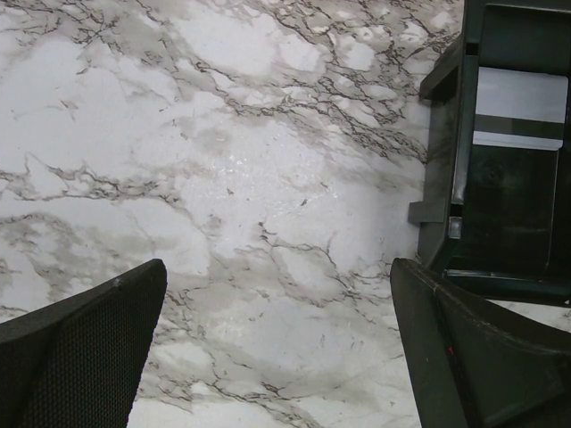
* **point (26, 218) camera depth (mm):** 294
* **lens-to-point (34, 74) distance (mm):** 296
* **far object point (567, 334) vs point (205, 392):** point (205, 392)
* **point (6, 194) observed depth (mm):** 295
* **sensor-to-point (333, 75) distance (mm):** 290
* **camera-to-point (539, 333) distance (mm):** 75
